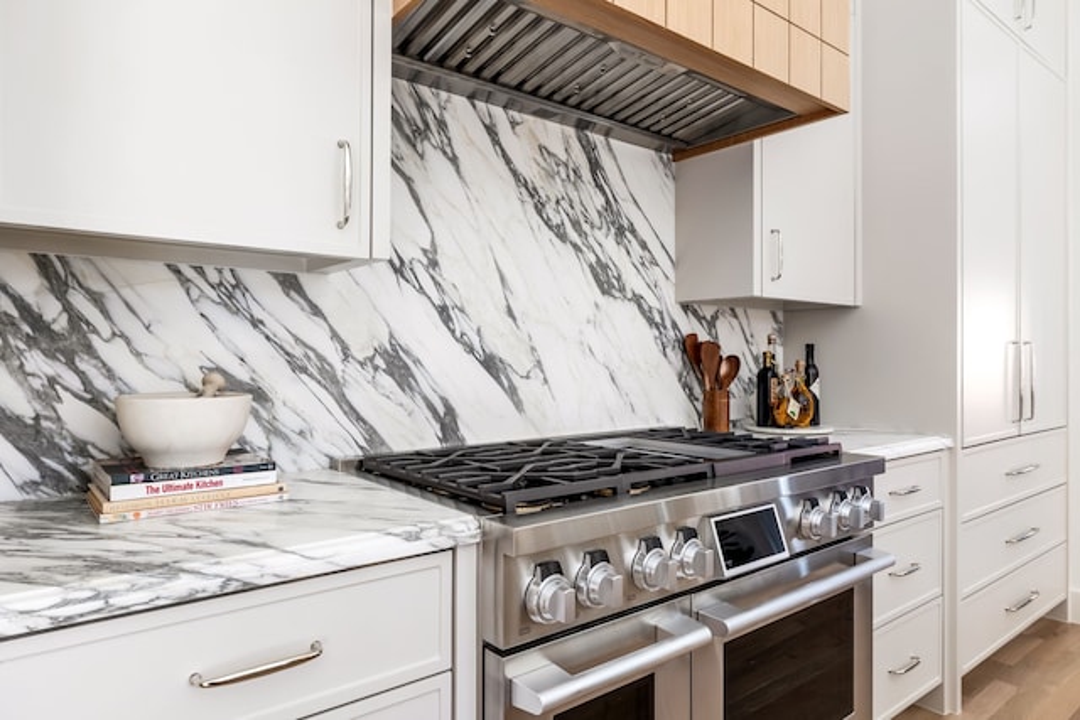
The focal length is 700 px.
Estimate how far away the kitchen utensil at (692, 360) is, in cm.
235.2
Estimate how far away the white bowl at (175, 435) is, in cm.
112.2
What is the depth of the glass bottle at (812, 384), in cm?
253.1
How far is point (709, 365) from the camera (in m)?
2.31
